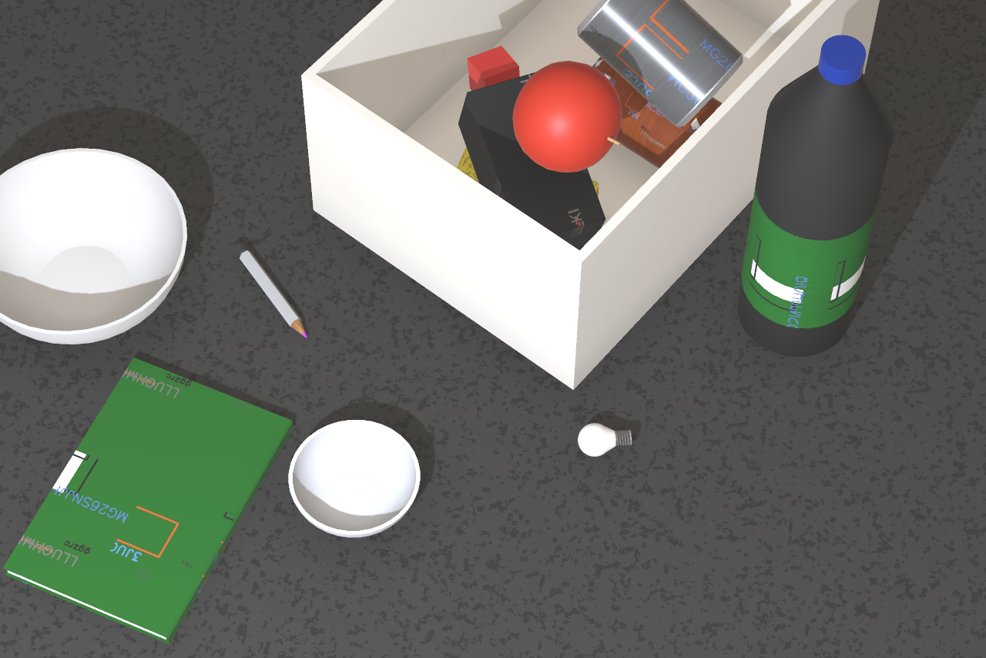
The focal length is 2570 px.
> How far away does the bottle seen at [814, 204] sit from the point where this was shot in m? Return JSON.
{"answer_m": 1.78}
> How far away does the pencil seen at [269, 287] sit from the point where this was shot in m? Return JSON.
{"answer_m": 1.96}
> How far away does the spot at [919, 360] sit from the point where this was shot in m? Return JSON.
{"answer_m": 1.94}
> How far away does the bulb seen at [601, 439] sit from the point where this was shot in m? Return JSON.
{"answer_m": 1.88}
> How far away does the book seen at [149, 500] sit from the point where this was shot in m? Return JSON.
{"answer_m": 1.86}
